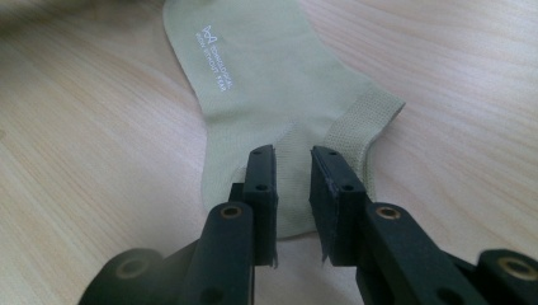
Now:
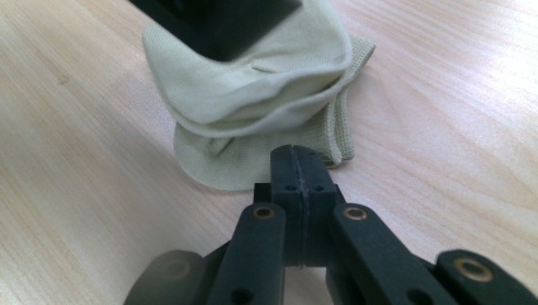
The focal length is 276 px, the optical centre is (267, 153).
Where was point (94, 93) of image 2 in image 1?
[30, 148]
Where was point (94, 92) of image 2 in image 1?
[30, 146]
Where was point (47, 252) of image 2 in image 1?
out of view
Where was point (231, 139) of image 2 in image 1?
moved
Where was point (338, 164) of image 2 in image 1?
hidden
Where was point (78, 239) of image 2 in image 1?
out of view
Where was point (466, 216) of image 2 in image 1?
hidden
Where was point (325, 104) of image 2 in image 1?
moved
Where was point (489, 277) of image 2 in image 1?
on the gripper
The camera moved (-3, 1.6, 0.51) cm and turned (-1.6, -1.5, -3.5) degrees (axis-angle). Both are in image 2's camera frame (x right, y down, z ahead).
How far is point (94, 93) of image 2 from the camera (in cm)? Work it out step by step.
Same point in image 1: (30, 148)
Lens distortion: small
Without the rotation = (30, 148) rotated by (1.6, 1.5, 3.5) degrees = (43, 127)
Disparity in x = 43 - 94 = -51 px
Pixels from centre = 43 - 267 = -224 px
Depth = (focal length · move right - pixels from centre · move ahead) / disparity = (276 · (-3) - (-224) · 0.51) / (-51) = (-828 - (-114.24)) / (-51) = -713.76 / (-51) = 14.0 cm
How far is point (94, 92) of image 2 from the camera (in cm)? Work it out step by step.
Same point in image 1: (30, 146)
Lens distortion: small
Without the rotation = (30, 146) rotated by (1.6, 1.5, 3.5) degrees = (43, 125)
Disparity in x = 43 - 94 = -51 px
Pixels from centre = 43 - 267 = -224 px
Depth = (focal length · move right - pixels from centre · move ahead) / disparity = (276 · (-3) - (-224) · 0.51) / (-51) = (-828 - (-114.24)) / (-51) = -713.76 / (-51) = 14.0 cm
